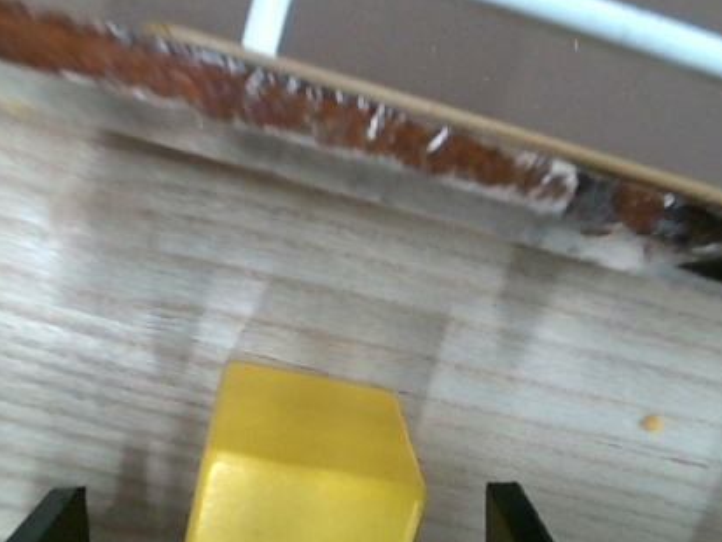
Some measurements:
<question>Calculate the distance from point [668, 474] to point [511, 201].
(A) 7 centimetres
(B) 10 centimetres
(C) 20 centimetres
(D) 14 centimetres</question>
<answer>D</answer>
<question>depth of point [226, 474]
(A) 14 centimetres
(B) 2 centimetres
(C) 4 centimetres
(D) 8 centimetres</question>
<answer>A</answer>
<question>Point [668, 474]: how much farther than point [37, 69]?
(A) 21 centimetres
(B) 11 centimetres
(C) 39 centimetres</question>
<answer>B</answer>
